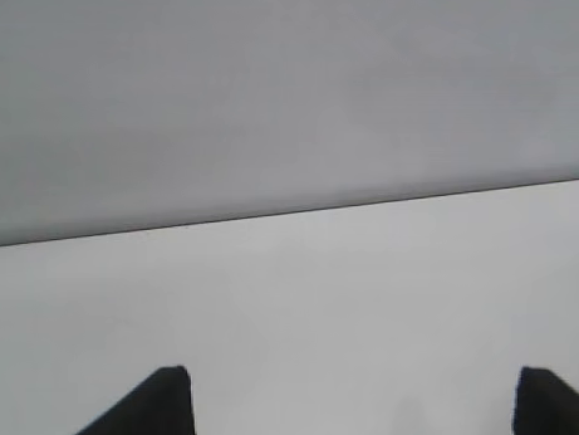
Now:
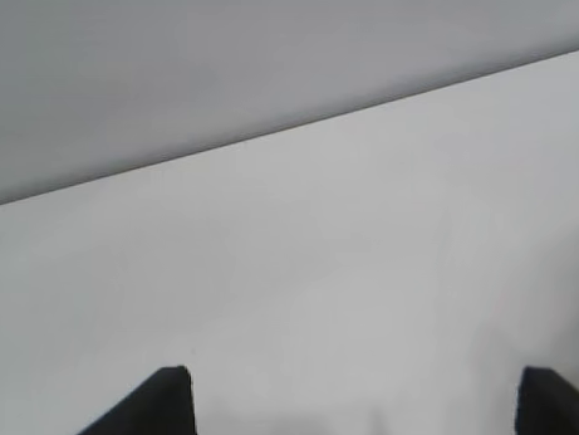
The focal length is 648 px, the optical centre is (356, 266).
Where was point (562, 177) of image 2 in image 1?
[555, 330]
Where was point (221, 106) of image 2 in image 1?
[169, 189]
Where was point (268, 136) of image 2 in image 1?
[220, 231]
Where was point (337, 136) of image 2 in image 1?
[302, 243]
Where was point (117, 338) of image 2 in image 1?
out of view
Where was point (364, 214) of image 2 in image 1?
[322, 342]
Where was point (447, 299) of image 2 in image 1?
out of view
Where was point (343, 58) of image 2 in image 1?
[323, 157]
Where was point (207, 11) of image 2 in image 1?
[170, 77]
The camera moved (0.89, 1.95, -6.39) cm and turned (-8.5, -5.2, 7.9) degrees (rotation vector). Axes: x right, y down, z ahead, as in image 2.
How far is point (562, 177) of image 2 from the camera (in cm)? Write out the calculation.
Same point in image 1: (555, 330)
Lens distortion: small
Corrected for the turn = (555, 330) rotated by (8.5, 5.2, -7.9) degrees = (622, 201)
Disparity in x = 622 - 562 = 60 px
Pixels from centre = 622 - 356 = 266 px
Depth = (focal length · move right - pixels from centre · move ahead) / disparity = (648 · 0.89 - 266 · (-6.39)) / 60 = (576.72 - (-1699.74)) / 60 = 2276.46 / 60 = 37.9 cm
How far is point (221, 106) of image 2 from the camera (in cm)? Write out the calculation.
Same point in image 1: (169, 189)
Lens distortion: small
Corrected for the turn = (169, 189) rotated by (8.5, 5.2, -7.9) degrees = (212, 115)
Disparity in x = 212 - 221 = -9 px, too small to triangulate
Estimated depth ≈ 36.9 cm
